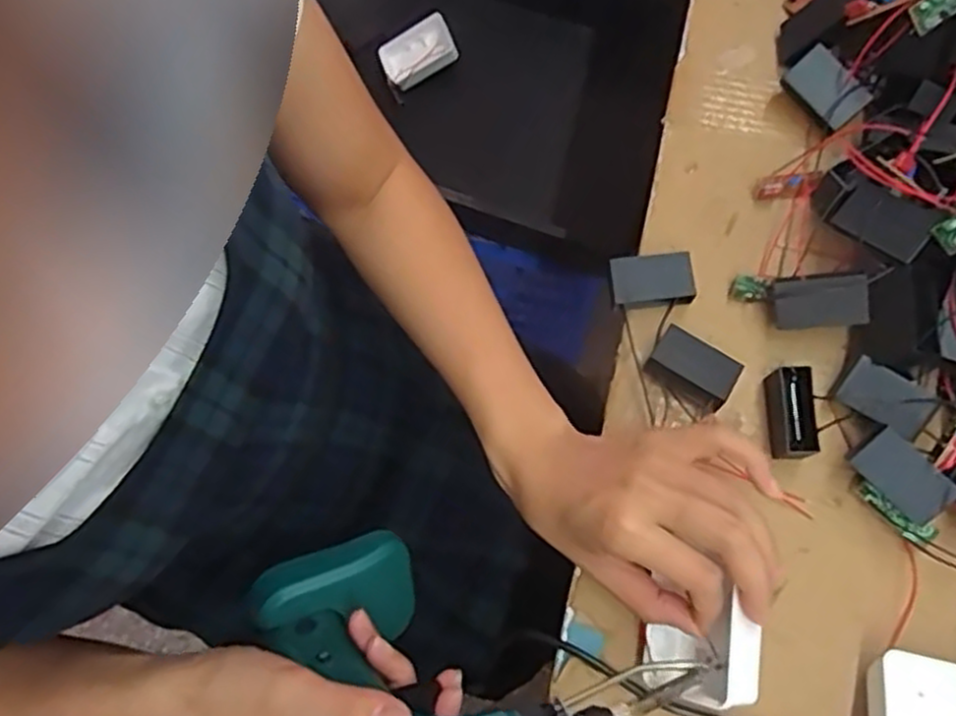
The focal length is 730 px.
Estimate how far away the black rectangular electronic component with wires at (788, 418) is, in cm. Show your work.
Opposite edges: (786, 366), (796, 459)
Real size ≈ 5.3 cm
Size in the image = √((796 − 786)² + (459 − 366)²) = 94 px
Depth = focal length × real size ÷ size in the image = 730 × 5.3 ÷ 94 = 41.2 cm
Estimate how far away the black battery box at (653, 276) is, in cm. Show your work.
Opposite edges: (611, 285), (693, 275)
Real size ≈ 5.0 cm
Size in the image = √((693 − 611)² + (285 − 275)²) = 83 px
Depth = focal length × real size ÷ size in the image = 730 × 5.0 ÷ 83 = 44.0 cm
